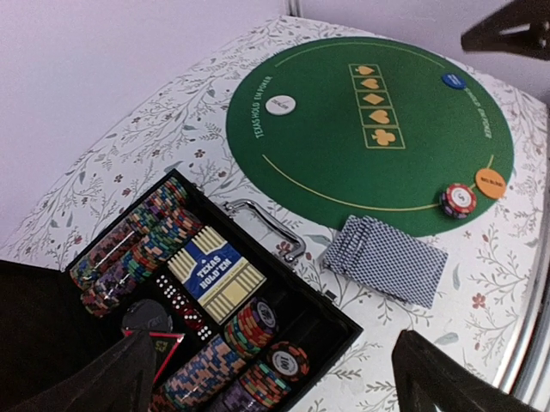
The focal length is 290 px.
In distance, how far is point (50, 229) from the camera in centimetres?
39.1

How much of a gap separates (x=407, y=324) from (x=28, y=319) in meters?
0.381

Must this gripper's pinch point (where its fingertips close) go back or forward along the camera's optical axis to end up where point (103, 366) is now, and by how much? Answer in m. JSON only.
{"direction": "back", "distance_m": 0.030}

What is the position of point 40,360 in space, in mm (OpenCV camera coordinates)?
(-211, 145, 181)

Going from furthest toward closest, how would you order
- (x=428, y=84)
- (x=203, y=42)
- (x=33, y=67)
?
(x=203, y=42), (x=428, y=84), (x=33, y=67)

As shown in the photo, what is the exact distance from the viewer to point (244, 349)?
0.230m

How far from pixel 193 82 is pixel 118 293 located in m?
0.432

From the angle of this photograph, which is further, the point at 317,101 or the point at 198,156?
the point at 317,101

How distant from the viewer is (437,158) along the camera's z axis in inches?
13.95

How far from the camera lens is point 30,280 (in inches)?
9.85

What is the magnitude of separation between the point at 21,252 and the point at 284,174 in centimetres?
46.8

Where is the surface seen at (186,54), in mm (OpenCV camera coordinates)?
(-186, -321, 563)

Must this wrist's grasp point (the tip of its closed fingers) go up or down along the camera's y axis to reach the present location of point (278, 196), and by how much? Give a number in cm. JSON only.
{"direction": "up", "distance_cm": 5.9}

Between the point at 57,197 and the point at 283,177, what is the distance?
405mm

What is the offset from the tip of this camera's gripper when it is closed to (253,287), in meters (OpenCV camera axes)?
(-0.019, 0.030, 0.181)

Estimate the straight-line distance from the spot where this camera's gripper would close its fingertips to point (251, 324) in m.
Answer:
0.156

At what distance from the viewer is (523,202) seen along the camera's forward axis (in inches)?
11.68

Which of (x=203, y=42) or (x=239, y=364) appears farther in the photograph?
(x=203, y=42)

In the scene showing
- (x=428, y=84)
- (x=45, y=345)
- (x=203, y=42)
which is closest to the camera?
(x=45, y=345)

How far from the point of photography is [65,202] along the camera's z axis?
419mm

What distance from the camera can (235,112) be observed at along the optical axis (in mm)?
464

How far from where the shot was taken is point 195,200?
33.5 centimetres

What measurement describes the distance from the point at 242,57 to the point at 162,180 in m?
0.359

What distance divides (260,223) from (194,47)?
0.458 metres

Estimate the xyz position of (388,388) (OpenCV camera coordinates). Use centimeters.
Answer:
(10.9, 17.5, 22.2)

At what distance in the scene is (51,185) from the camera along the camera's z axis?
451 mm

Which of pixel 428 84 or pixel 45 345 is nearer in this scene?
pixel 45 345
